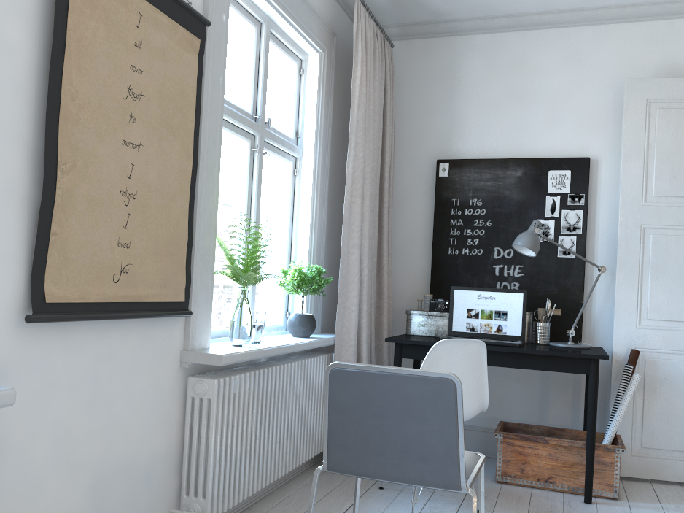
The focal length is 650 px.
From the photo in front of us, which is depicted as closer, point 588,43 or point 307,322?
point 307,322

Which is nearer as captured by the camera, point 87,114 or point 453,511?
point 87,114

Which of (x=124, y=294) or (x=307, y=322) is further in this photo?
(x=307, y=322)

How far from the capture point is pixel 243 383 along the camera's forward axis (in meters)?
2.65

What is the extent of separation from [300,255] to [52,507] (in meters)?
2.05

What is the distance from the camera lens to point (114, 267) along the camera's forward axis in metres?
2.05

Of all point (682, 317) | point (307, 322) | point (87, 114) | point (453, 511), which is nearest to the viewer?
point (87, 114)

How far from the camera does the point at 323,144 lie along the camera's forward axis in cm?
377

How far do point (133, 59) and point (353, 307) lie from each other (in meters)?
1.95

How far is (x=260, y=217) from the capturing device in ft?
11.0

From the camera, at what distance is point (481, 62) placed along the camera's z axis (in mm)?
4311

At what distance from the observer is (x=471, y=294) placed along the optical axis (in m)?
3.85

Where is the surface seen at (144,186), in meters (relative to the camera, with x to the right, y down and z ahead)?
(-0.66, -0.23, 2.16)

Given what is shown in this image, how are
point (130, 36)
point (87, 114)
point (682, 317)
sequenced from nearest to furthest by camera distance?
point (87, 114)
point (130, 36)
point (682, 317)

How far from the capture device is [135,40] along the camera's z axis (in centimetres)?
210

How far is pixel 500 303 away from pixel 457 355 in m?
0.94

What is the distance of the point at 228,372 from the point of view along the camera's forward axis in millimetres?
2666

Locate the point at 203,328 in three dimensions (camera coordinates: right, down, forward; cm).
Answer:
(-56, 29, 258)

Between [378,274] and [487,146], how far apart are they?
1.11 m

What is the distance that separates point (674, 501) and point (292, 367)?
83.9 inches

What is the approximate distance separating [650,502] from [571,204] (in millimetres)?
1748

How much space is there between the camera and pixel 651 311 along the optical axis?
374cm

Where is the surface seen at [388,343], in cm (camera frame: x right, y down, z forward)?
(29, 55, 407)
